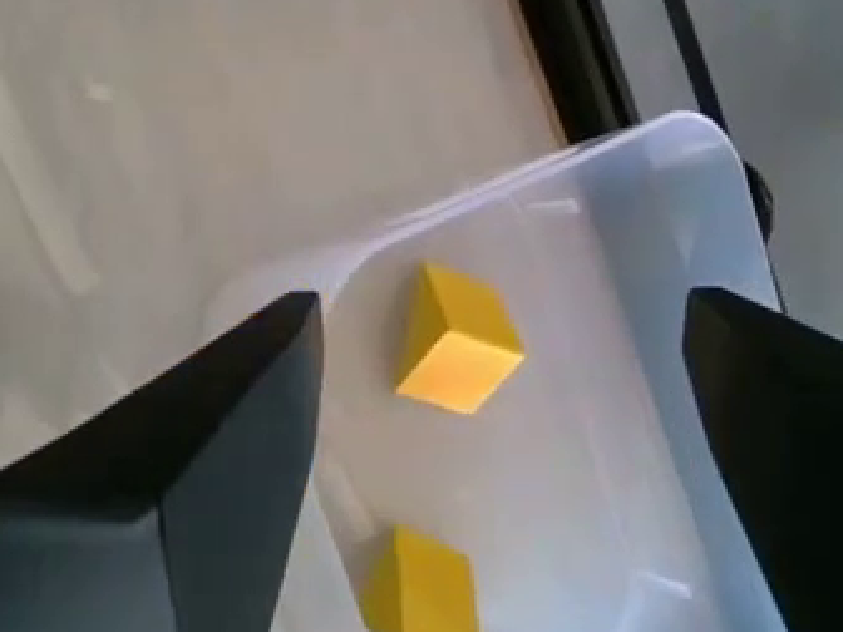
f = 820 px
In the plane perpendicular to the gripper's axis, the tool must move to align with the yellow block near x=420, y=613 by 0.012m left and 0.134m down.
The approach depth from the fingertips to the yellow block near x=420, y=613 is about 0.079m.
